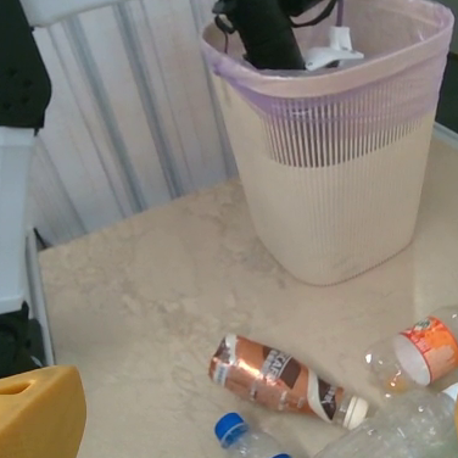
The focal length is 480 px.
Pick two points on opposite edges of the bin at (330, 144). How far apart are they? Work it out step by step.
Physical size ≈ 24.4 cm
Opposite edges: (236, 163), (435, 111)
Apparent size = √((435 − 236)² + (163 − 111)²) = 206 px
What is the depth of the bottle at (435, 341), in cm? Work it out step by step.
Physical size ≈ 5.5 cm
Opposite edges: (424, 320), (451, 370)
Apparent size = √((451 − 424)² + (370 − 320)²) = 57 px
Distance from the camera = focal length × physical size ÷ apparent size = 480 × 5.5 ÷ 57 = 46.3 cm
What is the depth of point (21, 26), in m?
0.367
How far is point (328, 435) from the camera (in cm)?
48.0
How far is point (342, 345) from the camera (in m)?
0.559
